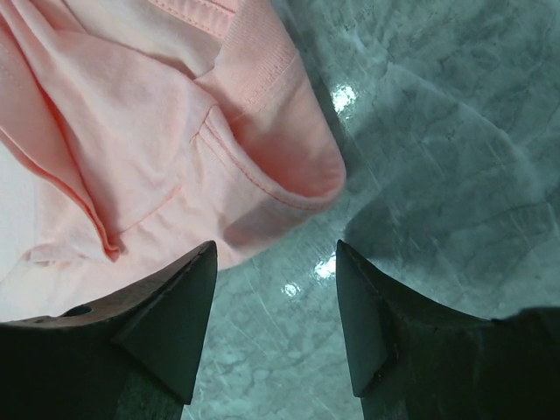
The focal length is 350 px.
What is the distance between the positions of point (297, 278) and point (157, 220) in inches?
3.54

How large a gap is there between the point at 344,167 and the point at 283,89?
0.036 metres

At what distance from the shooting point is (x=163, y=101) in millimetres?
150

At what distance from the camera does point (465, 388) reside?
0.153 feet

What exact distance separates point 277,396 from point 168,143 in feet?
0.573

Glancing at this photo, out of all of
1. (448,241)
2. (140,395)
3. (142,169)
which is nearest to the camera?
(140,395)

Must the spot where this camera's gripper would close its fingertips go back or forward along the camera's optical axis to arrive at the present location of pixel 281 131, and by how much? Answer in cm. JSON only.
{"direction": "back", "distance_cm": 1.9}

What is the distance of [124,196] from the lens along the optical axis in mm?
204

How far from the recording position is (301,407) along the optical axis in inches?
8.58

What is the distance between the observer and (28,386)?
0.048 metres

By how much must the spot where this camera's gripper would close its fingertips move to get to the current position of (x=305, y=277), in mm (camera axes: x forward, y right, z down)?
(20, 14, 16)

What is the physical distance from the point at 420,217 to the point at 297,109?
0.061 meters

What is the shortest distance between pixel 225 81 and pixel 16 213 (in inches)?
10.35

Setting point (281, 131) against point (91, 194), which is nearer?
point (281, 131)

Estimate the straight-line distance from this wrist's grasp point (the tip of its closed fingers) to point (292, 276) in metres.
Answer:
0.029

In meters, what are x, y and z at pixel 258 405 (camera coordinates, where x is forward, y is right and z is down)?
(0.240, -0.020, 0.139)

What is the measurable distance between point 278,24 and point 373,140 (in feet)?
0.168

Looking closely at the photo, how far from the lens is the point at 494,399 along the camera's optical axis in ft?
0.133

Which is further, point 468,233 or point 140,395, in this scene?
point 468,233

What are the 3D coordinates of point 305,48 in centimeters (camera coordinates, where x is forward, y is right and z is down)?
(12.3, 0.7, -5.7)

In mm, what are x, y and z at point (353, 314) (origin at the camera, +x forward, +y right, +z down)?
(107, 21, 33)

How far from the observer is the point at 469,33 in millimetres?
100

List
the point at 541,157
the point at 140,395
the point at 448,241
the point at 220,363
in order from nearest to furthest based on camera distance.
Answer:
the point at 140,395 < the point at 541,157 < the point at 448,241 < the point at 220,363

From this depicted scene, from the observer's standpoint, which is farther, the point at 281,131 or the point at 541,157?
the point at 281,131

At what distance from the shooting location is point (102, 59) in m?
0.157

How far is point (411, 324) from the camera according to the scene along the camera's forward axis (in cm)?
6.4

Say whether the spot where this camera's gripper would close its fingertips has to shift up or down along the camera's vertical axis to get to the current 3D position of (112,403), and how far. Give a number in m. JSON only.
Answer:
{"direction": "down", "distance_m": 0.021}
